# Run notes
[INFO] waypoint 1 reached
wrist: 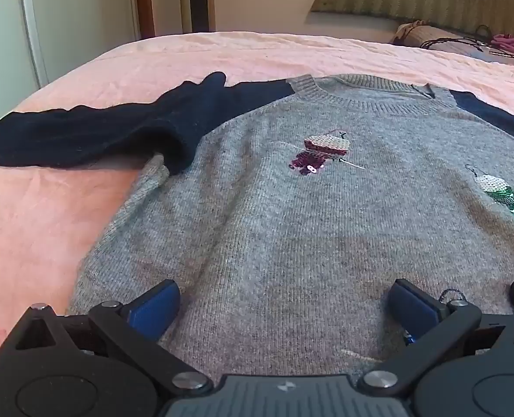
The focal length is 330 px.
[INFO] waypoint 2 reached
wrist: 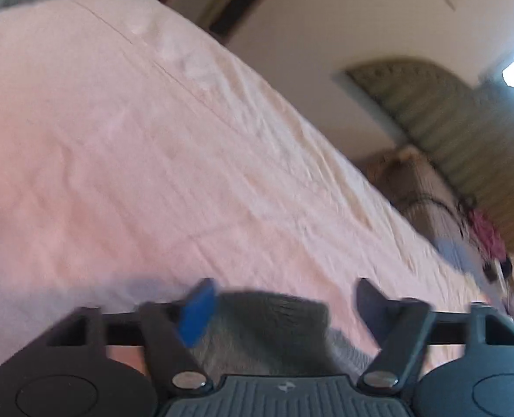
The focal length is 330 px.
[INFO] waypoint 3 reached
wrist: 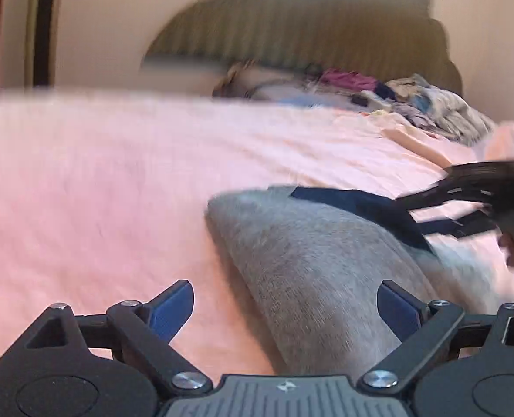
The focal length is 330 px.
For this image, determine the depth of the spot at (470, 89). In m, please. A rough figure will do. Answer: The depth is 1.91 m.
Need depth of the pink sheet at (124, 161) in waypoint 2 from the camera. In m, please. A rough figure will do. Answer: About 0.22 m.
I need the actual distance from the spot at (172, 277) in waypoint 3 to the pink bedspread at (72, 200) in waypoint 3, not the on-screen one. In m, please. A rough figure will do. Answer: Approximately 0.15 m.
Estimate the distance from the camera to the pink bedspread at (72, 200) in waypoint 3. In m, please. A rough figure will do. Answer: It's about 0.30 m away.
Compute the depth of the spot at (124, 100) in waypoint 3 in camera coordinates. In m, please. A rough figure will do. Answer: It's 0.57 m away.
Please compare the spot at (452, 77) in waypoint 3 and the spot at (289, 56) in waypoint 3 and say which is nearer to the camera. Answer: The spot at (289, 56) in waypoint 3 is closest.
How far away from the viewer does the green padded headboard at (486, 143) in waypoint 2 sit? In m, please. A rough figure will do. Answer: Approximately 1.09 m.
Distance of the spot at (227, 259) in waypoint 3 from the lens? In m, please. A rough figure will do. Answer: About 0.28 m.
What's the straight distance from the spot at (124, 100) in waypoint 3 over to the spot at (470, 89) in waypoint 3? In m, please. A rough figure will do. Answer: Around 2.36 m.
